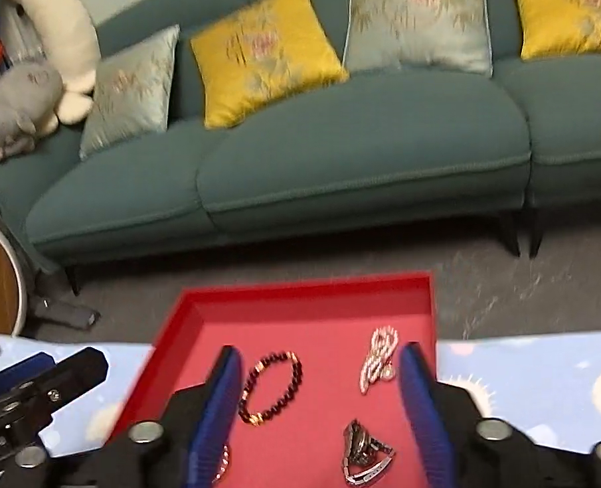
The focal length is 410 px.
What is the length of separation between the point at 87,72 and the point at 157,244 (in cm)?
98.9

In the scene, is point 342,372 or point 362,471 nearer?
point 362,471

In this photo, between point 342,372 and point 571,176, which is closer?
point 342,372

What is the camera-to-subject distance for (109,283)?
1347 millimetres

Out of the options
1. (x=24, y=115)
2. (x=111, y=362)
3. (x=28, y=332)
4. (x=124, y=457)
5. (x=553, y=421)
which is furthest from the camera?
(x=28, y=332)

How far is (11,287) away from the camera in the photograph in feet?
3.589

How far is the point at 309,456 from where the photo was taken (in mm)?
269

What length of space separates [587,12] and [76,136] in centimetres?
170.6

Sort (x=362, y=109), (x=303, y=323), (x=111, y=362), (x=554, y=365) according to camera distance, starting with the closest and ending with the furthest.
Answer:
1. (x=554, y=365)
2. (x=303, y=323)
3. (x=111, y=362)
4. (x=362, y=109)

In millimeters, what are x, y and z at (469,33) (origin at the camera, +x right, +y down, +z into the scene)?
(432, -548, 895)

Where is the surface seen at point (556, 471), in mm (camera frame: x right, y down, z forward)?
(50, 45, 60)

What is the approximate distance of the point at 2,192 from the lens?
107.7 cm

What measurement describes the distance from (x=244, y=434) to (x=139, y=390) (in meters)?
0.096

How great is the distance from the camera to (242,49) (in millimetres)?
1082

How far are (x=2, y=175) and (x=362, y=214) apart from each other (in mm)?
1157

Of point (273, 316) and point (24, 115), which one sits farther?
point (24, 115)

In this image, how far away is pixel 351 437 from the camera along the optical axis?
0.261m

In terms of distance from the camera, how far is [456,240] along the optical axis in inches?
39.36

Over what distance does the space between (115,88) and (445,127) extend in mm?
1085

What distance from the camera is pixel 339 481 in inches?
9.69

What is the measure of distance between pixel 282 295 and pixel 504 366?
201 mm

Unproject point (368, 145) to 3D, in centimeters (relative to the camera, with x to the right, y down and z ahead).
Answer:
(13.0, -19.0, 76.3)

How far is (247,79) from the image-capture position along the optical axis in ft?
3.508
